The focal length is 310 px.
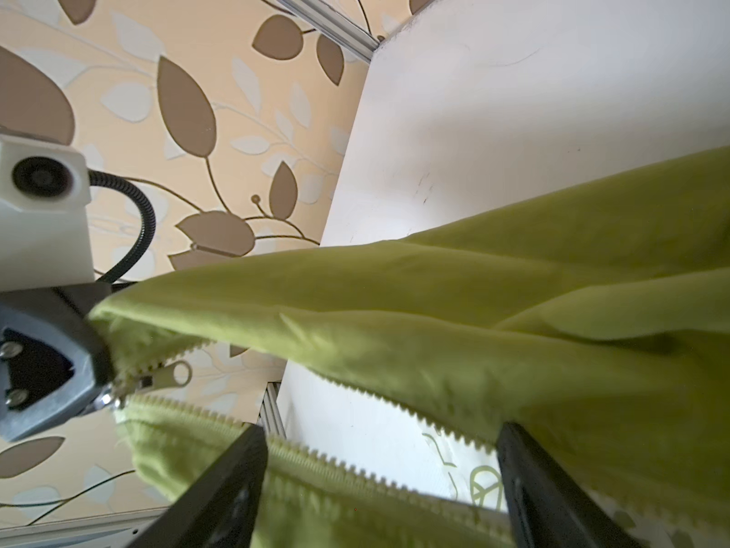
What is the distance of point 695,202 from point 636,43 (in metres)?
0.118

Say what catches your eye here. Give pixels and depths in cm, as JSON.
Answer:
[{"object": "metal zipper slider", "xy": [160, 377], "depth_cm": 14.9}]

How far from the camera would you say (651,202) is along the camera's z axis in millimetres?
151

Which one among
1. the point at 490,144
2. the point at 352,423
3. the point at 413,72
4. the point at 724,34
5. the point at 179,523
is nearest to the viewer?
the point at 179,523

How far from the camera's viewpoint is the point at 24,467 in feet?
1.907

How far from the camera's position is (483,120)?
0.955 ft

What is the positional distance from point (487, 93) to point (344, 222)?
0.305 meters

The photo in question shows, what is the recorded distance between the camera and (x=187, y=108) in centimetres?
55.6

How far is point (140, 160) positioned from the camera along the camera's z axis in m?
0.546

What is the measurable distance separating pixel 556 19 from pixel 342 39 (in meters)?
0.494

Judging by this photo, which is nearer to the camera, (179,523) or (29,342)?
(179,523)

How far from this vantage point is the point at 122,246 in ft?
1.848

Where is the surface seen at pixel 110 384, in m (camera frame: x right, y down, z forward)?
(-0.120, 0.049, 0.154)

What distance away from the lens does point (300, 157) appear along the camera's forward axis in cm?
65.2

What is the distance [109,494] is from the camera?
65.0cm

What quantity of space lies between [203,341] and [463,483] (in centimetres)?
20.6

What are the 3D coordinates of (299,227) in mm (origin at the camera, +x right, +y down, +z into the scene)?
(-141, -98, 685)

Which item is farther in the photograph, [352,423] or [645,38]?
[352,423]
